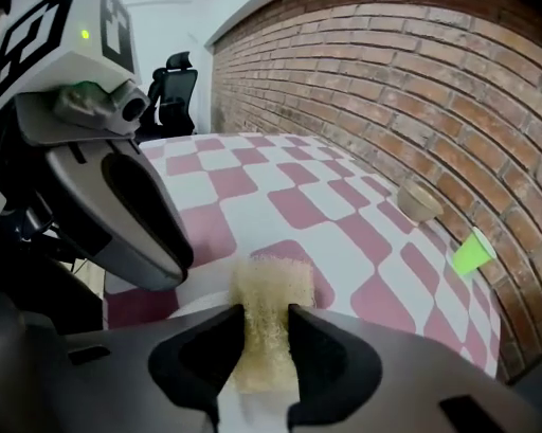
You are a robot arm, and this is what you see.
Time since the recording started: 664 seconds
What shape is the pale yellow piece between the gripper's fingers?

It is roughly a rectangular block.

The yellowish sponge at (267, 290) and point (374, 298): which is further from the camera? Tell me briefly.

Point (374, 298) is the more distant one.

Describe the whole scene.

A gripper with dark fingers holds a pale yellow, spongy-looking piece over a table with a pink and white checked cover. A tan cup-like container and a bright green cup are on the table near a brick wall. Another robot arm is on the left, with a black office chair in the background.

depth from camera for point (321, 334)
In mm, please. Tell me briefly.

Point (321, 334) sits about 60 mm away.

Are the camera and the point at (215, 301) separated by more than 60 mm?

yes

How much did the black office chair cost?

Can't tell from the photo.

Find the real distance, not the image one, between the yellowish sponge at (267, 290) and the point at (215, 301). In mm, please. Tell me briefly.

They're about 52 mm apart.

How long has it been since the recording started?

It has been 664 seconds since the recording started.

